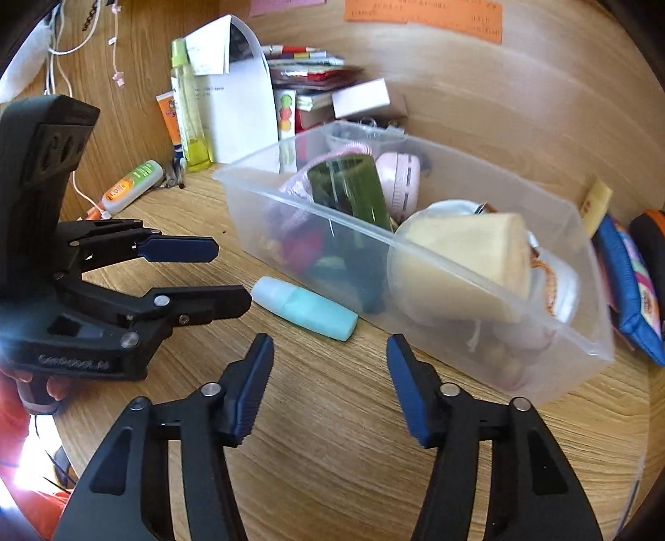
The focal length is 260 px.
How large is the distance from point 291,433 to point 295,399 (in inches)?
0.80

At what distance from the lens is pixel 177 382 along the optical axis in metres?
0.130

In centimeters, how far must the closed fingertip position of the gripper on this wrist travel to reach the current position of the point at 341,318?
2.5

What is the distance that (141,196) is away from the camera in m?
0.298

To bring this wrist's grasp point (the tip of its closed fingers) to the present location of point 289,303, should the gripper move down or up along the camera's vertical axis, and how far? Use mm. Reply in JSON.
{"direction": "up", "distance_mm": 19}

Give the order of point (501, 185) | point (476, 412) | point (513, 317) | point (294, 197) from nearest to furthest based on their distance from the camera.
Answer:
point (476, 412), point (513, 317), point (294, 197), point (501, 185)

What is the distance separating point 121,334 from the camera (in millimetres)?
68

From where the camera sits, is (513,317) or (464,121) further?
(464,121)

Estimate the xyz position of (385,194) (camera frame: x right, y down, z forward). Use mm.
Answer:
(45, -64, 192)

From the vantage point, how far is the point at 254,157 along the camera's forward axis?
176 mm

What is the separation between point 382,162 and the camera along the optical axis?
7.57 inches

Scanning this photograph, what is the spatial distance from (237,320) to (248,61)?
0.279 meters

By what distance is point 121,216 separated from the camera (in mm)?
266

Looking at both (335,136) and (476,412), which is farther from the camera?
(335,136)

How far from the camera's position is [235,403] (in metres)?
0.069

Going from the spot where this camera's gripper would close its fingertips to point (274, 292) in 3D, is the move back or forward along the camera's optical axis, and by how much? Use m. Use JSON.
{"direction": "forward", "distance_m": 0.035}

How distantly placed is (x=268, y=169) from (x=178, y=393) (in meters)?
0.177

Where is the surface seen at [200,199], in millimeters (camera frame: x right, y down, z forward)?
(-156, -94, 275)

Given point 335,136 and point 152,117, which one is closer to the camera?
point 335,136

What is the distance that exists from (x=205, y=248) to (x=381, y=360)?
0.452 ft

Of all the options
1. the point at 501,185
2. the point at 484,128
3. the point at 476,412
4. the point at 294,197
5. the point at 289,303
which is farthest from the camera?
the point at 484,128

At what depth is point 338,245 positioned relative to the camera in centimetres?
12.7

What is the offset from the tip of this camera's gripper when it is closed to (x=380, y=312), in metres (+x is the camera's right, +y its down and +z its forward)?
(0.029, -0.015, 0.017)

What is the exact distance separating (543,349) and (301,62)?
359 mm

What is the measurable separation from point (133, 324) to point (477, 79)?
0.387 meters

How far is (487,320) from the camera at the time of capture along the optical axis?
9.6 centimetres

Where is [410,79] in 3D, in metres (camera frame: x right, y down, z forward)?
(0.107, -0.255, 0.249)
